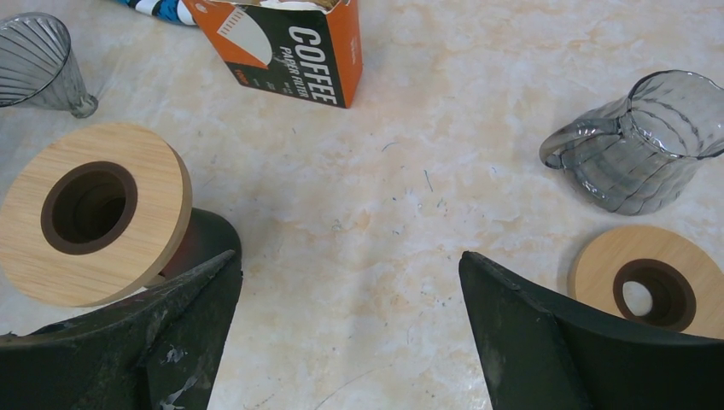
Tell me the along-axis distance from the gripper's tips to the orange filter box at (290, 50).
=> 0.239 metres
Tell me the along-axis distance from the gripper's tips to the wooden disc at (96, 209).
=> 0.079 metres
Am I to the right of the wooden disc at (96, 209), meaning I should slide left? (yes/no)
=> yes
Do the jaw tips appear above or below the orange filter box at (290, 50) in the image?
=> below
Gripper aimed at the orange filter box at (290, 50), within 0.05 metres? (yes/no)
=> no
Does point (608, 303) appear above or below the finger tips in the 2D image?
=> below
